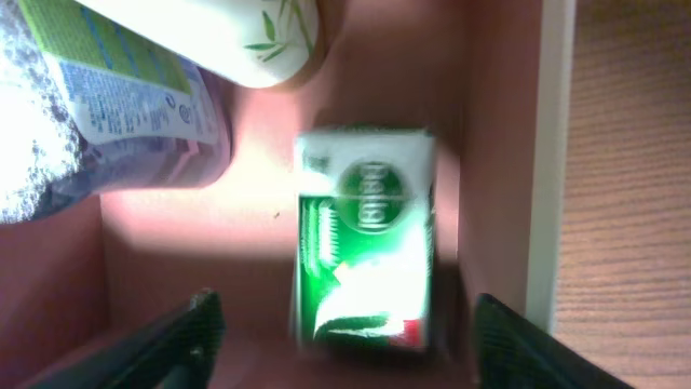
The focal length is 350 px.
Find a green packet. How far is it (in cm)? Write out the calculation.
Position in the image: (363, 165)
Edge pixels: (299, 238), (433, 239)
Apparent span = √((433 − 299)² + (239 − 238)²) = 134 px
Physical span ≈ 5.3 cm
Distance = focal length × physical span / apparent span = 350 × 5.3 / 134 = 13.8 cm
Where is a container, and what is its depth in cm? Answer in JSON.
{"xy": [447, 65], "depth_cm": 15.9}
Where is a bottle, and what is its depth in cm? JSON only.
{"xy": [251, 39], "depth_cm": 9.4}
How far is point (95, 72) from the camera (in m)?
0.090
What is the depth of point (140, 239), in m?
0.187
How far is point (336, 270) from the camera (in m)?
0.140
